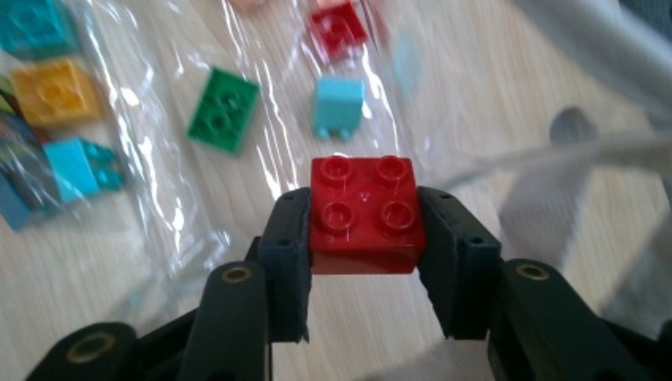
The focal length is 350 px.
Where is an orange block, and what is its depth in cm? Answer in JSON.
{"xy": [54, 89], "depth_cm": 19.6}
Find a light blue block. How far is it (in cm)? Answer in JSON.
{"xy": [339, 91], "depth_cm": 22.1}
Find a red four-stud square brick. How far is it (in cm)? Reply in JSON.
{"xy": [366, 232], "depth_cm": 9.2}
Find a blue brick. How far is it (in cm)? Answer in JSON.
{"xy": [38, 37], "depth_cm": 19.5}
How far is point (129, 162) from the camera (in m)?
0.223
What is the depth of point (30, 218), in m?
0.190
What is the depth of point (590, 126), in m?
0.300
